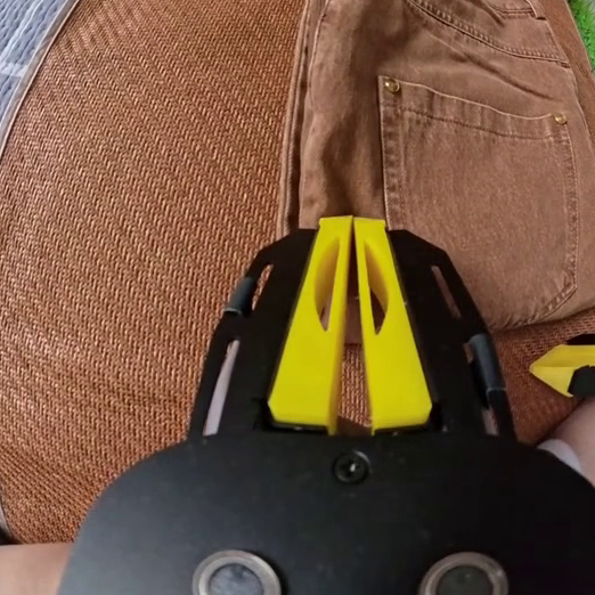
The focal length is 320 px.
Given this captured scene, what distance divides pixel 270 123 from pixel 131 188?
213mm

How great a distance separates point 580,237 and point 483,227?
22.5 cm

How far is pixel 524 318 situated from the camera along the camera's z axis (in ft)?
1.343

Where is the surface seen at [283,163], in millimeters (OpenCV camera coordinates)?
(-23, -175, 400)

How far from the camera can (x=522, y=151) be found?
0.399 m

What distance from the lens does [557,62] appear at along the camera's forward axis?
393 mm

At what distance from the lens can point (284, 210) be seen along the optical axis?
0.396m

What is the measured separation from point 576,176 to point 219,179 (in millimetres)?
606

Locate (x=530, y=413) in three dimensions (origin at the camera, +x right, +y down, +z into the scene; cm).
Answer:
(40.9, 23.9, 48.1)

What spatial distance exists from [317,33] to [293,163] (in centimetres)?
18.0

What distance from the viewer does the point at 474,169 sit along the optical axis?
392mm

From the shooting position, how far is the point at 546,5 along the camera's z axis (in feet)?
1.786

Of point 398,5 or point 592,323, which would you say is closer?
point 398,5

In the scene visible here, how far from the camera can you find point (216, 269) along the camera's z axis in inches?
15.85

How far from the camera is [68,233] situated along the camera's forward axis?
37.2cm

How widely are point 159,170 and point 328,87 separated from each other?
24.9cm

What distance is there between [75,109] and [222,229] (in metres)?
0.297

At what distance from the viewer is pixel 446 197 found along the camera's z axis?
1.271 feet

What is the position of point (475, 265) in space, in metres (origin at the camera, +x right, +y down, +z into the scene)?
(0.240, -0.036, 0.390)
